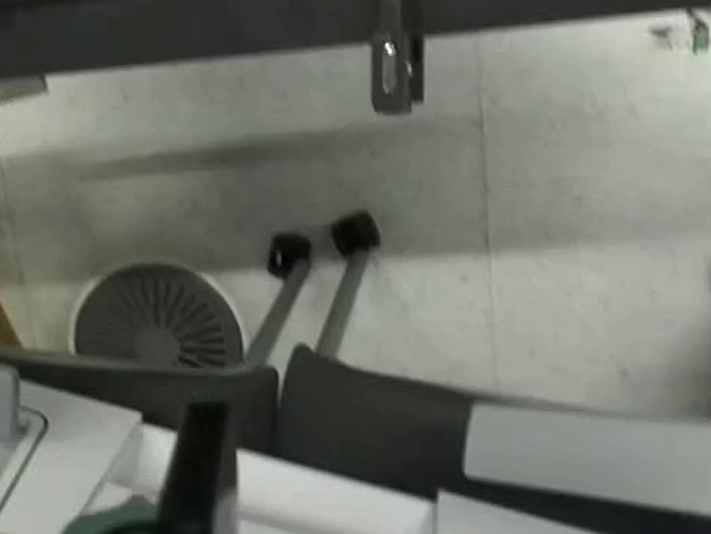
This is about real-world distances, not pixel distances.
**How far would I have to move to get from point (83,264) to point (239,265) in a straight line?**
0.22 m

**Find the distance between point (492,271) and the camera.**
1.35 m

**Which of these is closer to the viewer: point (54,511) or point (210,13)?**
Point (210,13)

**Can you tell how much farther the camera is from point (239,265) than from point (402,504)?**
0.55 m

